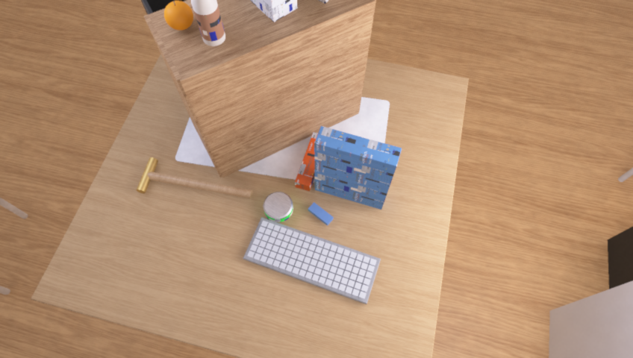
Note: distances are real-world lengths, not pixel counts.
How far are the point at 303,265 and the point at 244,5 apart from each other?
0.68 meters

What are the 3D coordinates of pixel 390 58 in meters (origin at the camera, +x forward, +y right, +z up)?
(2.693, 0.448, 0.735)

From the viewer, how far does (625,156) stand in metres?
2.39

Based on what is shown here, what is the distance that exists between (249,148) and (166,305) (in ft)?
1.59

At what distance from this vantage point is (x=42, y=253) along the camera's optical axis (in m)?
2.16

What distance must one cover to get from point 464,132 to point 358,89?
1.34 m

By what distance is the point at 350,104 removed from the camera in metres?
1.36

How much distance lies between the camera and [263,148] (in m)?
1.32

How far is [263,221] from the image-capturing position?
1.26 meters

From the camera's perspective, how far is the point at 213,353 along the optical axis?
195.8 centimetres

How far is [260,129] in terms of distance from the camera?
1226 millimetres

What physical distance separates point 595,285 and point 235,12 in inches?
80.68

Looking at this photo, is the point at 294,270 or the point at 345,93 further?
the point at 345,93

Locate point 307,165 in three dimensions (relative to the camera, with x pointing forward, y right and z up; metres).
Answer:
(1.315, -0.026, 0.041)

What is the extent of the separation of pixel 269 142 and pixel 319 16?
42.4cm

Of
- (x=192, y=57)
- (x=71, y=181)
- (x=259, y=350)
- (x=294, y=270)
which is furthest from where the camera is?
(x=71, y=181)

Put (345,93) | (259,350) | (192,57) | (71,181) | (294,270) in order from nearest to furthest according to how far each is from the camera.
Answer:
(192,57)
(259,350)
(294,270)
(345,93)
(71,181)

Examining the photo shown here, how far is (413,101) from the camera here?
4.808 feet

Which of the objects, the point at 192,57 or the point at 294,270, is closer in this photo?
the point at 192,57

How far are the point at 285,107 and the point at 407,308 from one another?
0.63 meters

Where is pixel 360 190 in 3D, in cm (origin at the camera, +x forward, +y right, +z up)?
(122.5, 12.1, -3.2)

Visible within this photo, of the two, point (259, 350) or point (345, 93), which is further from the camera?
point (345, 93)

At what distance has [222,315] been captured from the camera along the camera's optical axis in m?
1.17
